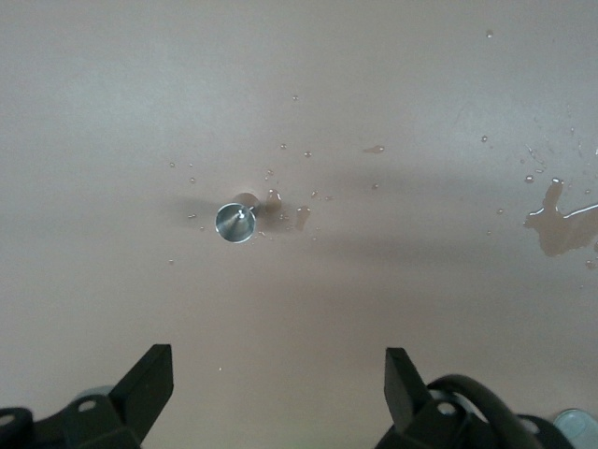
How far should the jaws open to grab the grey-rimmed cup?
=> 1.9 in
Depth to the grey-rimmed cup, please.
=> 17.2 in
What's the depth of the brown puddle in this frame?
=> 22.4 in
